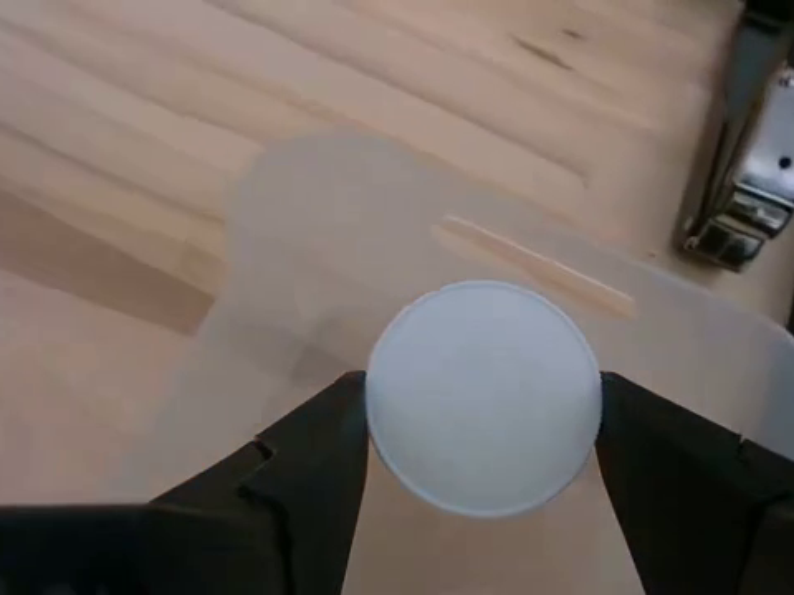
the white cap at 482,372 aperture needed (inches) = 1.7
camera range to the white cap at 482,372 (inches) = 3.8
